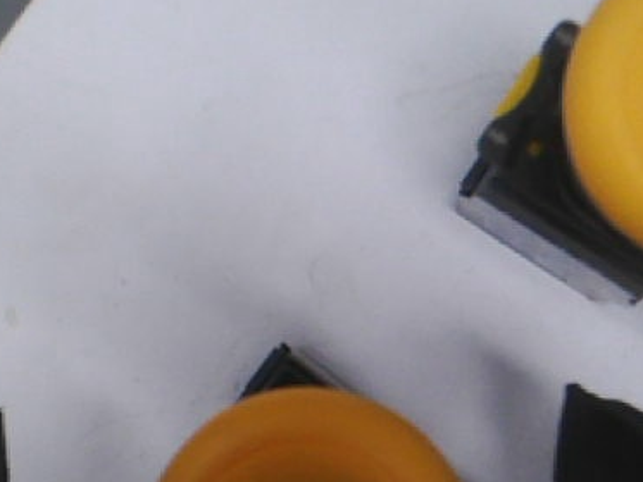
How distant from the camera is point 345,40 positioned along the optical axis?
0.174 m

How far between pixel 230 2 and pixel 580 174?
99mm

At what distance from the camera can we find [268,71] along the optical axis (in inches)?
6.85

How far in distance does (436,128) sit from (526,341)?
0.151ft

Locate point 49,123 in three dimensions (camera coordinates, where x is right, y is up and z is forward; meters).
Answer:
(-0.056, 0.024, 0.173)

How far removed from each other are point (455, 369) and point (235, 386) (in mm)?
44

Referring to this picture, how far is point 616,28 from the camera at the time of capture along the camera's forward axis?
9.8 centimetres

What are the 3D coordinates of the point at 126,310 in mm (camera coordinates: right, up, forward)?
(-39, -14, 169)

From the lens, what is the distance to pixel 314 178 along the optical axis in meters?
0.172

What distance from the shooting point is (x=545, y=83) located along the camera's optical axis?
132 millimetres

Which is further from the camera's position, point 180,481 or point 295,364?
point 295,364

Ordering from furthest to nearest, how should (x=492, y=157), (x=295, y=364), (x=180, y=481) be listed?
1. (x=295, y=364)
2. (x=492, y=157)
3. (x=180, y=481)

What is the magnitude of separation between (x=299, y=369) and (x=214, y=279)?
0.084 feet

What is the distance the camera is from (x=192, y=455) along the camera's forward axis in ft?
0.308

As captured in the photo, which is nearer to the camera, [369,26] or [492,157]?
[492,157]

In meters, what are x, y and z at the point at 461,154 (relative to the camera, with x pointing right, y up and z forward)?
(0.028, 0.017, 0.172)

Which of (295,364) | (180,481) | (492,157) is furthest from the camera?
(295,364)

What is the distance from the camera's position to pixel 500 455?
0.166 m

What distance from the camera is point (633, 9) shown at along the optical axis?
98 millimetres

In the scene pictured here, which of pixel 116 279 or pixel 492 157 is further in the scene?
pixel 116 279

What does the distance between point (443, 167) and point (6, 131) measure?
0.295 ft

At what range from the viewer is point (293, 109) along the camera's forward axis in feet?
0.568
